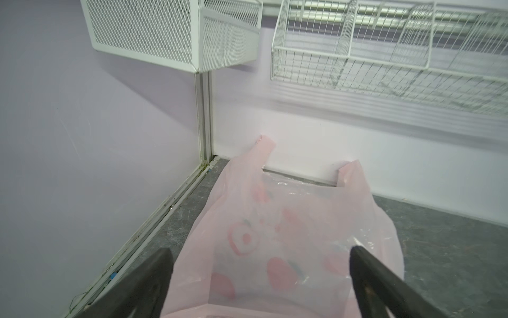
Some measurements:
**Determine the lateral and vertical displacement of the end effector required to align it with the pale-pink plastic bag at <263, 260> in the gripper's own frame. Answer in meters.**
0.014 to the right, 0.209 down

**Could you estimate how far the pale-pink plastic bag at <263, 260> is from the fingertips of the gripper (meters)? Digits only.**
0.253

